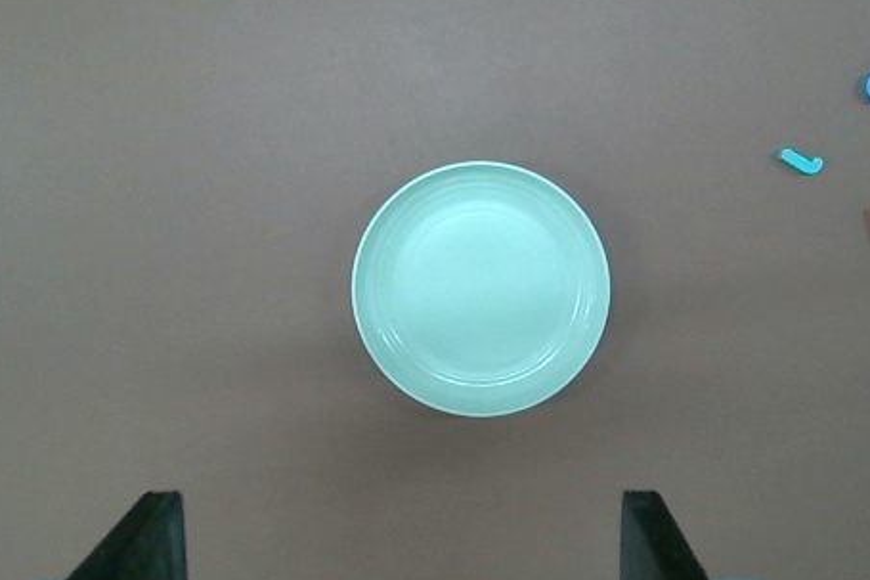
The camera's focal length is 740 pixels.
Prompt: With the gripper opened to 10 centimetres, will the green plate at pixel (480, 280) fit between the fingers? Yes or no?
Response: no

